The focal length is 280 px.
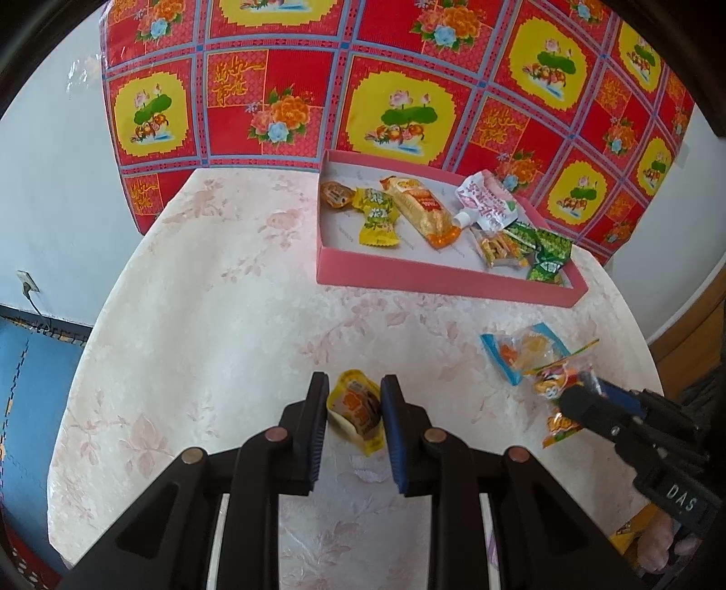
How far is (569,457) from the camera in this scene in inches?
5.39

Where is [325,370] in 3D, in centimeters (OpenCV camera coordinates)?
(-1.5, 3.4, 15.3)

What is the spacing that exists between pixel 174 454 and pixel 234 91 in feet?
1.03

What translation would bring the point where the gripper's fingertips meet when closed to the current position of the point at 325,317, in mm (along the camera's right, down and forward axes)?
(-16, -30, 44)

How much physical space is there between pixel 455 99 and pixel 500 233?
0.504ft

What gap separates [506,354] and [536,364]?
2.5cm

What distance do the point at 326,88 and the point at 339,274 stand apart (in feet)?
0.66

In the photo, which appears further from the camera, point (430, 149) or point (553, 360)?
point (430, 149)

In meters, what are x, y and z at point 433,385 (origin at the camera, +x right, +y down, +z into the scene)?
(0.049, 0.046, 0.159)

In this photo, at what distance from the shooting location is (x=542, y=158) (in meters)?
0.26

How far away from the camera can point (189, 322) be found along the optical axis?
15.2 cm

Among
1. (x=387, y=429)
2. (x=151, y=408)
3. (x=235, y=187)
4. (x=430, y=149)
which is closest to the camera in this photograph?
(x=387, y=429)

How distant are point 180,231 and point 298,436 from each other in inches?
7.95

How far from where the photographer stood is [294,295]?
0.592ft

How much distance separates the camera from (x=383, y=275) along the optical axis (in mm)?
184

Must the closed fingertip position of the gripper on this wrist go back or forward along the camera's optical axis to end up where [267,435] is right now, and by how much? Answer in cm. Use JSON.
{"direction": "back", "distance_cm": 5.4}

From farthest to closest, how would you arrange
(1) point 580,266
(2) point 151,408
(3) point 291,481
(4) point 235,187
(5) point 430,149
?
(1) point 580,266 > (5) point 430,149 > (4) point 235,187 > (2) point 151,408 > (3) point 291,481

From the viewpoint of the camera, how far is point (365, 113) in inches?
9.32

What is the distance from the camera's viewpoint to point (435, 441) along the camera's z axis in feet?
0.24

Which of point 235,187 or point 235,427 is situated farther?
point 235,187

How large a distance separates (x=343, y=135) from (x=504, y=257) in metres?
0.21

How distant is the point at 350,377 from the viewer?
113mm

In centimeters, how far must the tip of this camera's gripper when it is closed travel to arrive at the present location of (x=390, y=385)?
2.8

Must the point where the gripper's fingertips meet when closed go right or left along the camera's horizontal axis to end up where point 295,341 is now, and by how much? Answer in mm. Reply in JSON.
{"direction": "left", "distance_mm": 33}

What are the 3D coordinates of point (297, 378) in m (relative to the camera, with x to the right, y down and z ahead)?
(-0.029, 0.038, 0.147)

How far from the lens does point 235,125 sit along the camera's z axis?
0.765 feet
